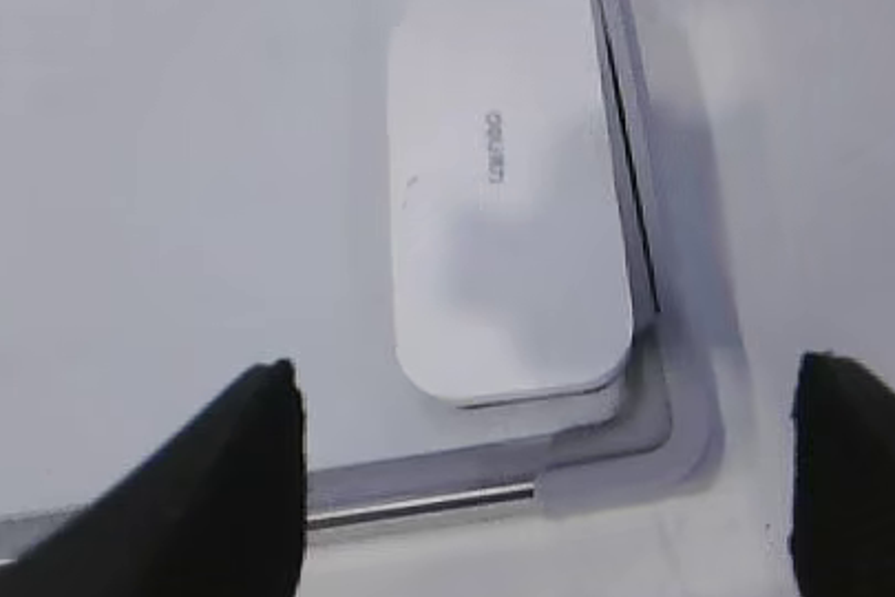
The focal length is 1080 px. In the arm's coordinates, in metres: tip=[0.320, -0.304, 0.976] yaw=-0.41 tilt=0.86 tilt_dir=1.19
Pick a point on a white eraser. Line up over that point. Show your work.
White eraser: pixel (511, 301)
Where the gripper would land: (558, 577)
Offset right in the picture ≈ -0.010 m
Offset up in the picture ≈ 0.060 m
Picture right, in the arm's axes = (cos(yaw), sin(yaw)) = (cos(-0.41), sin(-0.41)) = (0.917, -0.399)
Picture up, in the arm's axes = (-sin(yaw), cos(yaw)) = (0.399, 0.917)
Move = offset right * picture right + offset up * picture up = -0.010 * (0.917, -0.399) + 0.060 * (0.399, 0.917) = (0.015, 0.059) m
Target = tip + move = (0.320, -0.304) + (0.015, 0.059) = (0.335, -0.245) m
Length of the move = sqrt(0.015^2 + 0.059^2) = 0.061 m
Lined up already (within 0.02 m)? 0.061 >= 0.02, so no
